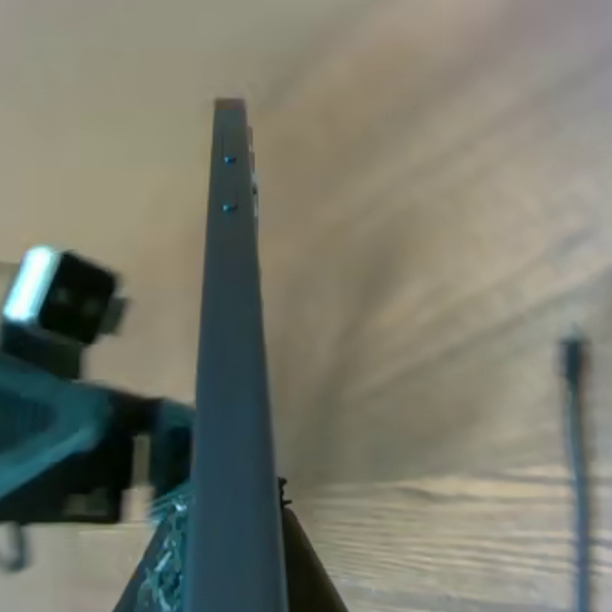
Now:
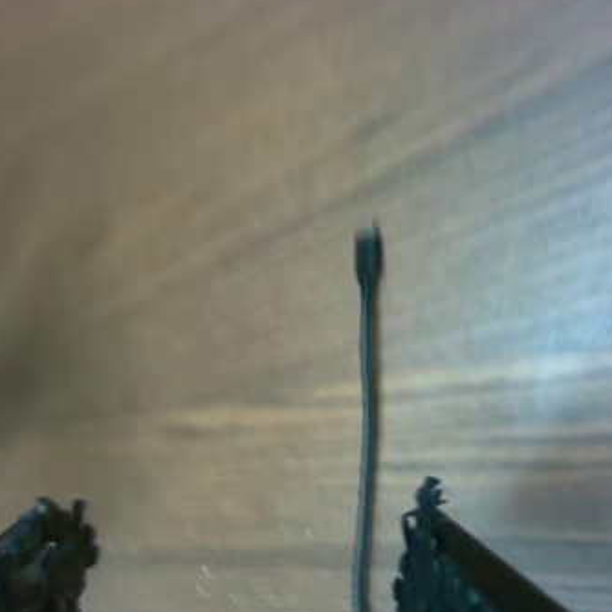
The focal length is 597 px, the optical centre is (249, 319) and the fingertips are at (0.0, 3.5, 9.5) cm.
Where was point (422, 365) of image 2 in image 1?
out of view
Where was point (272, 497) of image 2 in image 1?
[500, 559]
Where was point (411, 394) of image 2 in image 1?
out of view
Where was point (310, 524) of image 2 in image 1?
[534, 587]
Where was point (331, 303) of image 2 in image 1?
[542, 396]
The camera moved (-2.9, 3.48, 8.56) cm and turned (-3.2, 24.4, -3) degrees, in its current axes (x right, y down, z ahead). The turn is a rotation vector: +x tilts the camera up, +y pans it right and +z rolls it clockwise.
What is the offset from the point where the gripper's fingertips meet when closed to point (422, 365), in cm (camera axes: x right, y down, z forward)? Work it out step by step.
In image 1: out of view, so can't triangulate
Estimated depth ~ 26.1 cm
Right of the camera = (x - centre x) * depth / focal length = (422 - 249) * 26.1 / 597 = 7.6 cm
Down from the camera = (y - centre y) * depth / focal length = (365 - 319) * 26.1 / 597 = 2.0 cm
Offset = (right, down, depth) - fingertips = (7.6, 2.0, 26.1) - (0.0, 3.5, 9.5) = (7.6, -1.5, 16.6) cm
Between the fingers? no
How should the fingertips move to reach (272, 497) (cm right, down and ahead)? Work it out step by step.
In image 1: (500, 559)
Lens distortion: small
Without the rotation = (500, 559) rotated by (3.2, -24.4, 3) degrees = (220, 510)
Parallax in x = 220 - 272 = -52 px
Pixels from centre = 220 - 249 = -29 px
Depth = (focal length * move right - pixels from centre * move ahead) / parallax = (597 * (-2.9) - (-29) * 8.56) / (-52) = (-1731.3 - (-248.24)) / (-52) = -1483.06 / (-52) = 28.5 cm
Right of the camera = (x - centre x) * depth / focal length = (272 - 249) * 28.5 / 597 = 1.1 cm
Down from the camera = (y - centre y) * depth / focal length = (497 - 319) * 28.5 / 597 = 8.5 cm
Offset = (right, down, depth) - fingertips = (1.1, 8.5, 28.5) - (0.0, 3.5, 9.5) = (1.1, 5.0, 19.0) cm
Between the fingers? no
